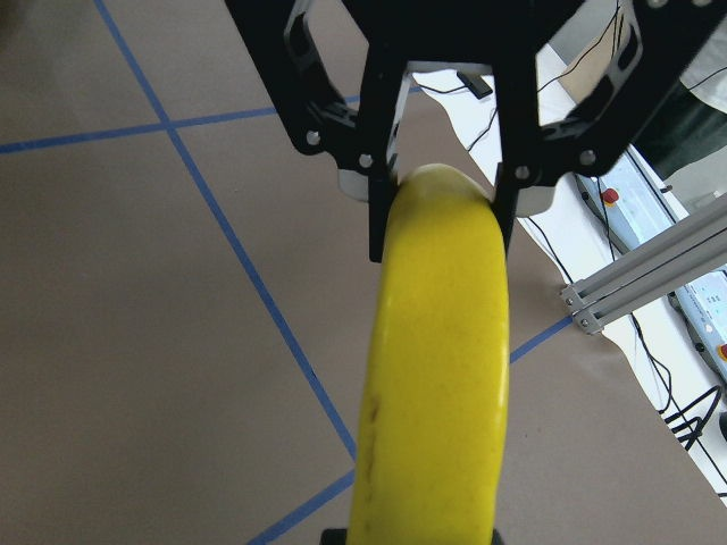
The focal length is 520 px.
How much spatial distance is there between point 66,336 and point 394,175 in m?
0.340

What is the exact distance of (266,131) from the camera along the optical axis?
0.615 m

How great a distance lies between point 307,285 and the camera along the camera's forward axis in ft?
1.753

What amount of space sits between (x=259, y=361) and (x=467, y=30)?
0.375 metres

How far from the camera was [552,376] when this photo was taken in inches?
24.46

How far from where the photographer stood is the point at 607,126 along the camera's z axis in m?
0.160

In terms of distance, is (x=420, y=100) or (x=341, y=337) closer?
(x=341, y=337)

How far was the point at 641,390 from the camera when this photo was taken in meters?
0.677

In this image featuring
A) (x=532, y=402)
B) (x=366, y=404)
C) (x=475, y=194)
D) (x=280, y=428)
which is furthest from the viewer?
(x=532, y=402)

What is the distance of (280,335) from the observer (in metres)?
0.494

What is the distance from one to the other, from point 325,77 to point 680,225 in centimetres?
51.7

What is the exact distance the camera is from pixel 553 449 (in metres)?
0.569

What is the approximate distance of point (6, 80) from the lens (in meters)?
0.500

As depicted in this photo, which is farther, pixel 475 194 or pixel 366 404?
pixel 475 194

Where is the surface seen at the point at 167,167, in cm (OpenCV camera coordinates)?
(-19.9, -10.5, 53.2)

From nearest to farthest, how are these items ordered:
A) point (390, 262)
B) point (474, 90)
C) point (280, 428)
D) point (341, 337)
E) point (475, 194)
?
point (390, 262) → point (475, 194) → point (280, 428) → point (341, 337) → point (474, 90)

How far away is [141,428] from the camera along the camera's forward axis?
0.404 metres

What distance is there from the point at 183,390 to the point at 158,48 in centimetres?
40.5

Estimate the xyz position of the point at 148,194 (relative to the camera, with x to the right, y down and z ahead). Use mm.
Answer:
(-209, -73, 507)

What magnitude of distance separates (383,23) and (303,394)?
0.374 m

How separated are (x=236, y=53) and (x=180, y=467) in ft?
1.625

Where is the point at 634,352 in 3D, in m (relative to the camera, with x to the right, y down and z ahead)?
(0.453, 0.137, 0.877)

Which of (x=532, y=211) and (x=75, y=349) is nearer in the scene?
(x=532, y=211)
